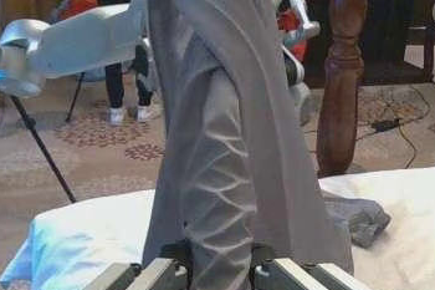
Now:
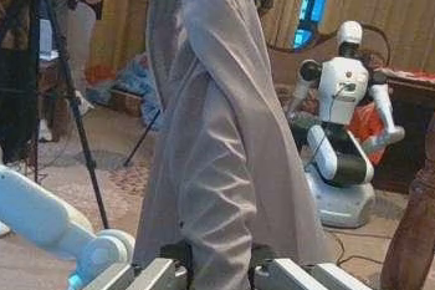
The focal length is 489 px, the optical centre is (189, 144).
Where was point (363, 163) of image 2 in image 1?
[293, 64]
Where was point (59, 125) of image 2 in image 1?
out of view
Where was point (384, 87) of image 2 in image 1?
out of view
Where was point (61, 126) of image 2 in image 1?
out of view
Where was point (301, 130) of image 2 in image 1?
hidden
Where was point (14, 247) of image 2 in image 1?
out of view
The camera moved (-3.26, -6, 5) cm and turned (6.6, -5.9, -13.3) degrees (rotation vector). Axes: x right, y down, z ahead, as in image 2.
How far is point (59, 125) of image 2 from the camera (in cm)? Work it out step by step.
Same point in image 1: out of view, so can't triangulate
Depth by eye ≈ 333.2 cm
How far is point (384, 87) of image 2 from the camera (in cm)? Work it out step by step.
Same point in image 1: out of view, so can't triangulate
Depth by eye ≈ 285.4 cm
